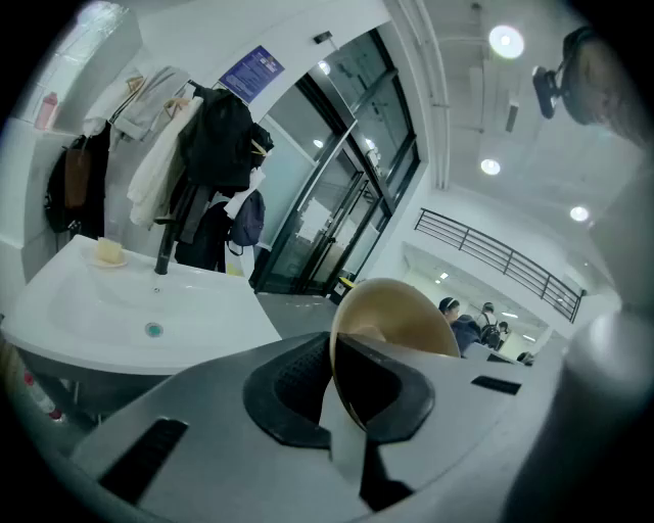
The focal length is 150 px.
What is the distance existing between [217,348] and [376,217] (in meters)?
3.478

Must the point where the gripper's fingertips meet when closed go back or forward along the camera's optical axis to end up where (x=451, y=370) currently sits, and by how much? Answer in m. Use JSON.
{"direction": "back", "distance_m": 0.062}

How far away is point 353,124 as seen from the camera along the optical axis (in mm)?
1649

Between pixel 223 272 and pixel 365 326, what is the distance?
1.143 meters

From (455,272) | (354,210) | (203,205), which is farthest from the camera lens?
(455,272)

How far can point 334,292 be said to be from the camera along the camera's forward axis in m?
3.257

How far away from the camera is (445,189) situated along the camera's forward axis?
4013mm

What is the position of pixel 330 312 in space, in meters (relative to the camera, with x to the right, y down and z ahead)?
(0.000, 0.972, 2.710)

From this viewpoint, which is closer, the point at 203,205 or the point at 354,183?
the point at 203,205

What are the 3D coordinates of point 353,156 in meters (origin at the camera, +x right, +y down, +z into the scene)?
(0.332, -1.508, 2.033)

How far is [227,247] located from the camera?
0.899 metres

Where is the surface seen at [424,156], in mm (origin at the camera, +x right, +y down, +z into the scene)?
(2493, -2709, 3292)

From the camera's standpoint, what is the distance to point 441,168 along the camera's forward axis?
11.252 ft

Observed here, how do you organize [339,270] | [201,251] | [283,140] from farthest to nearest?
[339,270] > [283,140] > [201,251]

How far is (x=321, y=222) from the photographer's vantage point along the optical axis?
2261mm

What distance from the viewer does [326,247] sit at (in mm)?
2552

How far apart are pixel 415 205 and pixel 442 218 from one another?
3.277 feet

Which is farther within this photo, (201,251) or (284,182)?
(284,182)

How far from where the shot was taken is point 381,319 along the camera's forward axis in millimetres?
134

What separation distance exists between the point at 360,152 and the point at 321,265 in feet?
6.243

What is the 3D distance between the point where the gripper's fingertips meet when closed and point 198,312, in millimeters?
498

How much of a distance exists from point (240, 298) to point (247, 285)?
102 mm

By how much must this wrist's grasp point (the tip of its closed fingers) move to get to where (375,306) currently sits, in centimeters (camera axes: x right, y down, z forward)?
(3.2, -1.0, 2.1)

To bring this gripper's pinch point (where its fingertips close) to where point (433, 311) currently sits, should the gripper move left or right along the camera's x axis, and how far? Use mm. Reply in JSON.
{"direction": "right", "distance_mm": 89}

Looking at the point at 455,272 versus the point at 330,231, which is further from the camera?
the point at 455,272

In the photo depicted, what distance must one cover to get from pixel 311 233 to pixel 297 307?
1.144 m

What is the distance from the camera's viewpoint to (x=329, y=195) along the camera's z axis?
2.144 m
